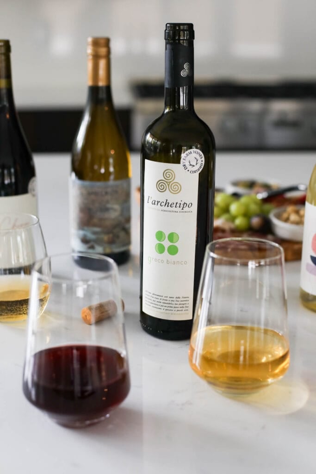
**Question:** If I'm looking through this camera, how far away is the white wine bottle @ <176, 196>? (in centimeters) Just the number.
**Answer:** 93.8

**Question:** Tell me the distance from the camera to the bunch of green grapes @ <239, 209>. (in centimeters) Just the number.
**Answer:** 132.6

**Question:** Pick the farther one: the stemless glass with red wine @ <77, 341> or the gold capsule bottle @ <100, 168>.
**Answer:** gold capsule bottle

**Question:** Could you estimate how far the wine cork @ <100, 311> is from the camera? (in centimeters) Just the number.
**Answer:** 78.3

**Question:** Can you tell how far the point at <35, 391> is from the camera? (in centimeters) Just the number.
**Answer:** 79.7

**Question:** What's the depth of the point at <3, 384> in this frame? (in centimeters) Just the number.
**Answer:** 90.0

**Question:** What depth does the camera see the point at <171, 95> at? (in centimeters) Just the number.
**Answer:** 94.4

